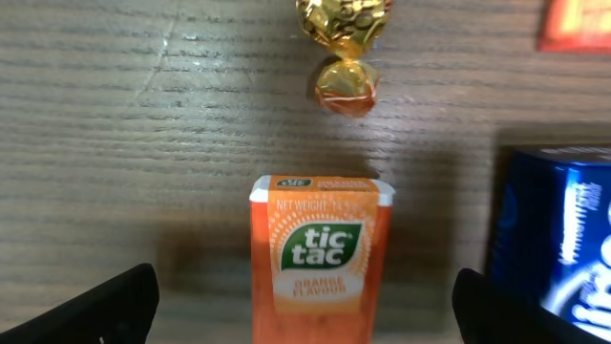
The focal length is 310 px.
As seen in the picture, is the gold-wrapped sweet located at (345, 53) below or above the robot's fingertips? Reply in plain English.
In the picture, the gold-wrapped sweet located at (345, 53) is above the robot's fingertips.
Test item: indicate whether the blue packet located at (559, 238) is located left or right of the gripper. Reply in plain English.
From the hand's current position, the blue packet located at (559, 238) is to the right.
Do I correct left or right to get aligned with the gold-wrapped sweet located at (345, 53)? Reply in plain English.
To line up with the gold-wrapped sweet located at (345, 53), the gripper must shift right.
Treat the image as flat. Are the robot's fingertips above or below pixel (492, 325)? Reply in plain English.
In the image, the robot's fingertips are above pixel (492, 325).
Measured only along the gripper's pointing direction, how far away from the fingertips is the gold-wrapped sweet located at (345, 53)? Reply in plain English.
Along the gripper's pointing direction, the gold-wrapped sweet located at (345, 53) lies ahead of the fingertips by 14mm.
